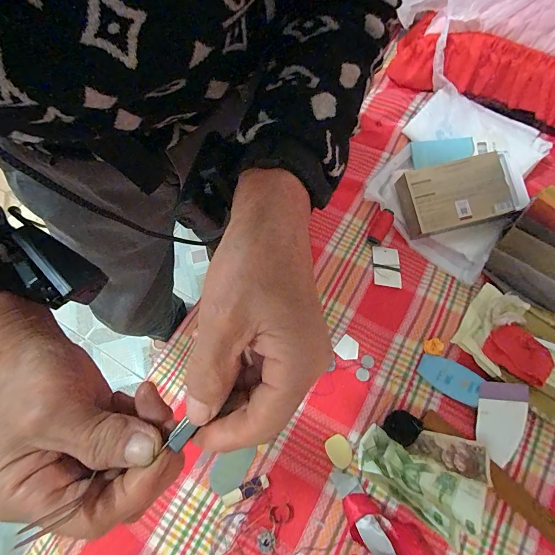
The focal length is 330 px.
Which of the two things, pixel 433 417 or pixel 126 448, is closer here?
pixel 126 448

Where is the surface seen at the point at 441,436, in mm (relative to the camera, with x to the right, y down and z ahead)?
(215, 208, 435)

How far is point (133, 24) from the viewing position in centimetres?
16.5

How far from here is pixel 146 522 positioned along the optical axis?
1.313 feet

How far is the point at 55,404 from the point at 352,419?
1.204 ft

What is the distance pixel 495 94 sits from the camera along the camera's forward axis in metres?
0.582

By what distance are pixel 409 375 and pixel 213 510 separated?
0.305 meters

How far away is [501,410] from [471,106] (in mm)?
502

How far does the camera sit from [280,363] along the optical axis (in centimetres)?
15.5

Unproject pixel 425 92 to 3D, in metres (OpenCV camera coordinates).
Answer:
(0.274, -0.342, 0.614)

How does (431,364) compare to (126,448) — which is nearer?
(126,448)

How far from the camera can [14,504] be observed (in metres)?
0.156

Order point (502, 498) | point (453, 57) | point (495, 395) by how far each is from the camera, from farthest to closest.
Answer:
1. point (453, 57)
2. point (495, 395)
3. point (502, 498)

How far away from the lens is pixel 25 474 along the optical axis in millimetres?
161

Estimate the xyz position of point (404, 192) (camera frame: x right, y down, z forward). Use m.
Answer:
(0.202, -0.135, 0.529)

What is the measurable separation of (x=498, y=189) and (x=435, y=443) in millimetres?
385

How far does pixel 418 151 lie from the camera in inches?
22.71

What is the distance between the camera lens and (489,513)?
15.86 inches

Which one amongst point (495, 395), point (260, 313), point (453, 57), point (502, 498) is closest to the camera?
point (260, 313)

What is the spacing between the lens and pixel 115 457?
0.171 metres

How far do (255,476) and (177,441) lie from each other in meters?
0.284

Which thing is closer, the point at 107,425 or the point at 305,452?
the point at 107,425

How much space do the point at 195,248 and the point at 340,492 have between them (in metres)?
1.015
